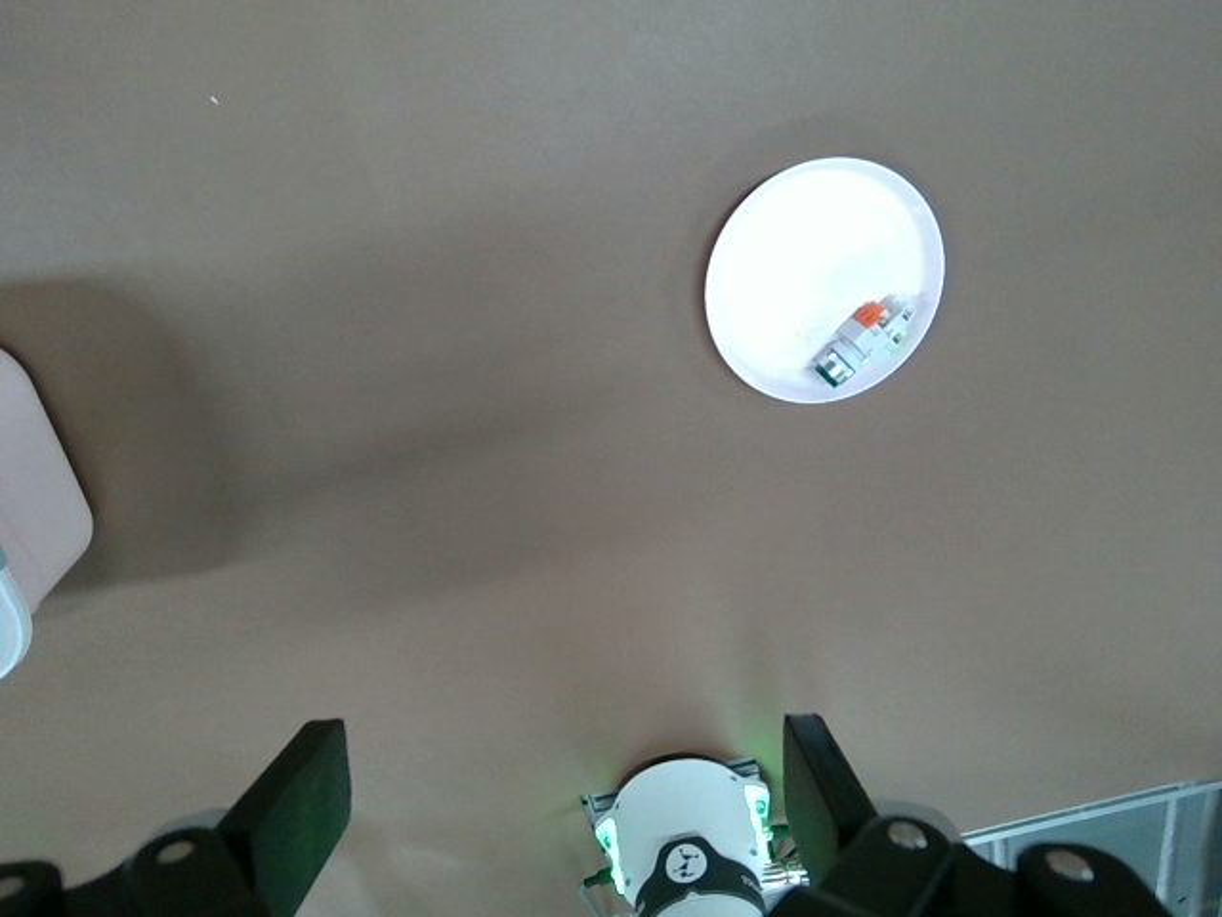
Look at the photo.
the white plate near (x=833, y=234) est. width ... 18.5 centimetres
